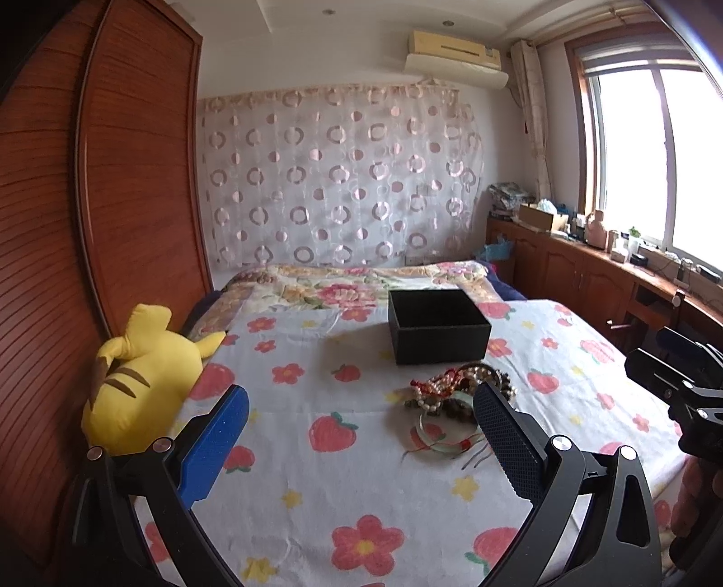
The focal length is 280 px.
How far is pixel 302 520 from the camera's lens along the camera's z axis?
0.570ft

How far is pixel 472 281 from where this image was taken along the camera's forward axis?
1333 millimetres

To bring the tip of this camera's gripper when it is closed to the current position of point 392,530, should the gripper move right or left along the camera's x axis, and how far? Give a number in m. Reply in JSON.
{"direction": "right", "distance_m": 0.025}

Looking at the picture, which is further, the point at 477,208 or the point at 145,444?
the point at 477,208

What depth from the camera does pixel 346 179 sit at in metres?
1.98

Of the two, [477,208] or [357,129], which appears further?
[477,208]

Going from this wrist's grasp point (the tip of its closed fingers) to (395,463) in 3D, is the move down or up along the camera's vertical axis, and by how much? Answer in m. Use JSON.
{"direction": "down", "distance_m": 0.110}

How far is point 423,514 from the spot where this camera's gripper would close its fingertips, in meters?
0.15

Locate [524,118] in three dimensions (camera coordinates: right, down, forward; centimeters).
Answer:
(151.1, -175.4, 179.5)

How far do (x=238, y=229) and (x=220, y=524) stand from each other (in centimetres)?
222.3

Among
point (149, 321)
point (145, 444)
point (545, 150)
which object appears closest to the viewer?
point (145, 444)

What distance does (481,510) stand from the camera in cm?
17.2

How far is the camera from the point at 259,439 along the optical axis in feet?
0.83

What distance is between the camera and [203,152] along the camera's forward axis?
5.623 feet

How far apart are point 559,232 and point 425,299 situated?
169.6cm

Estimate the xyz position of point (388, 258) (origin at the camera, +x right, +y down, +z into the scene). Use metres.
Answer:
(0.229, -0.410, 2.281)

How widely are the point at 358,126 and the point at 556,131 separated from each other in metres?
1.62

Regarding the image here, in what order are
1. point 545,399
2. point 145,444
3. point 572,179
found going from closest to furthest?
point 545,399
point 145,444
point 572,179

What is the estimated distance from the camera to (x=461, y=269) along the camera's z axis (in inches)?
57.57

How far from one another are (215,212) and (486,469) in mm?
2358

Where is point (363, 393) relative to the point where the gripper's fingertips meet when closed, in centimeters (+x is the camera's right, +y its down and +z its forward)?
(0.2, 6.7, 18.7)

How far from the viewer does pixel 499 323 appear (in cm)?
45.4

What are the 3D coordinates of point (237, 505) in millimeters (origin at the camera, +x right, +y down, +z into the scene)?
(-107, 173, 178)

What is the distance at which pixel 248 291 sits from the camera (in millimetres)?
1204

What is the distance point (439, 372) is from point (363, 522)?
21.7cm

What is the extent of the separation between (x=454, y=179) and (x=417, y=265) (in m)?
0.81

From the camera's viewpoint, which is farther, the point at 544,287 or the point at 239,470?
the point at 544,287
